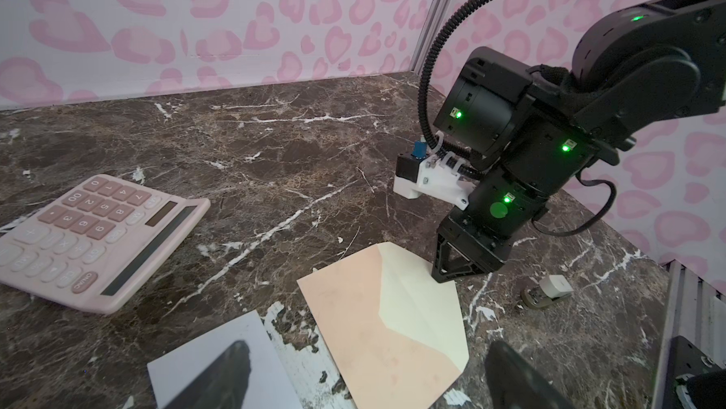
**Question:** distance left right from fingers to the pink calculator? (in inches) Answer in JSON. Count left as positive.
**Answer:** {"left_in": 9.6}

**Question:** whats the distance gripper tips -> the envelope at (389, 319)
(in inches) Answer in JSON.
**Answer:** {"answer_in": 8.6}

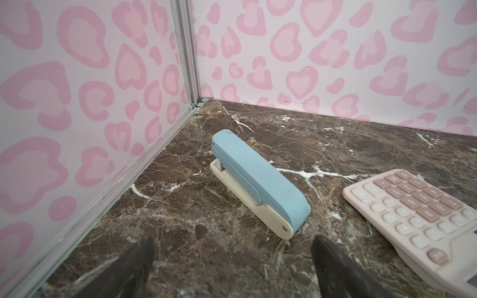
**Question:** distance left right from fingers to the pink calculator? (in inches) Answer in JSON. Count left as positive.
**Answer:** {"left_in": -8.5}

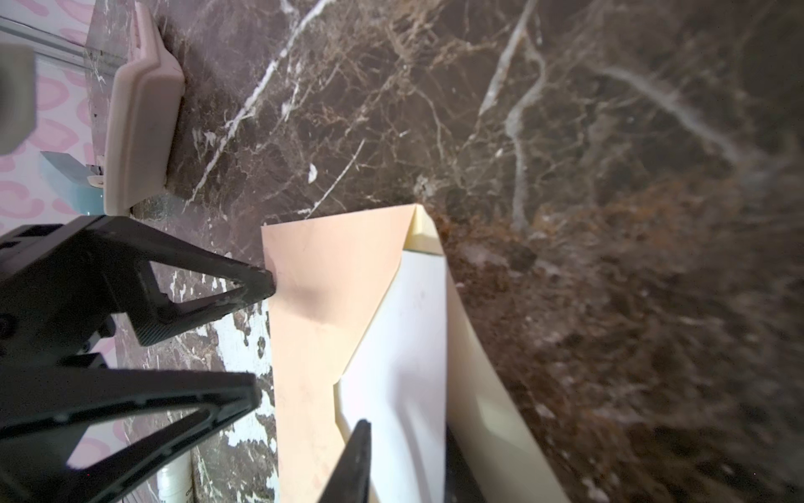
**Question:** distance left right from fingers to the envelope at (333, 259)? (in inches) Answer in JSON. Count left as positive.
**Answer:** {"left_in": 1.1}

